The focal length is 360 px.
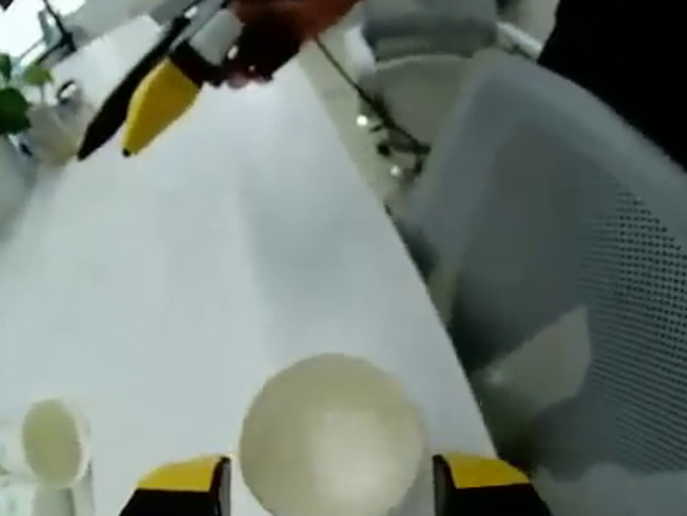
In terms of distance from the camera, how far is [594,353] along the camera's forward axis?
0.155 metres

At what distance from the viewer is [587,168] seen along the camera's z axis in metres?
0.144

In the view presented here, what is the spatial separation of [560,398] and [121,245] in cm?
40.5

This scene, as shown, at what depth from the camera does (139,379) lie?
9.54 inches

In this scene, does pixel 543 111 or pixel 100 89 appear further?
pixel 100 89

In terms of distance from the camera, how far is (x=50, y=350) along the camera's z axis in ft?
0.882

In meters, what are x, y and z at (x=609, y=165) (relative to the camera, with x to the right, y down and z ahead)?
(0.126, -0.048, 0.133)

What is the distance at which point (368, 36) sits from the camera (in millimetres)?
939

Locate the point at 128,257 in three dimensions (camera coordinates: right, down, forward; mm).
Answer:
(-214, -6, 316)

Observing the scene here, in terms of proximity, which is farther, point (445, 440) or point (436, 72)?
point (436, 72)

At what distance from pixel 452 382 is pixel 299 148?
0.266 metres

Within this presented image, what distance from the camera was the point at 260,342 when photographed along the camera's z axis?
248 mm

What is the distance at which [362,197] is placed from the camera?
0.309 metres

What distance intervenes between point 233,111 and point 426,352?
1.239 feet

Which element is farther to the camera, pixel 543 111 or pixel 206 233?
pixel 206 233

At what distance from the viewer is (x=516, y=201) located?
0.190m

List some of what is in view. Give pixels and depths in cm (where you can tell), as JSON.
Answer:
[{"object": "grey mesh office chair", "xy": [630, 314]}, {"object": "white table", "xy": [189, 263], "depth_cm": 29.7}, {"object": "white paper cup", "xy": [333, 442], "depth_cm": 11.6}]

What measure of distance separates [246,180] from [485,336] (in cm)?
25.9
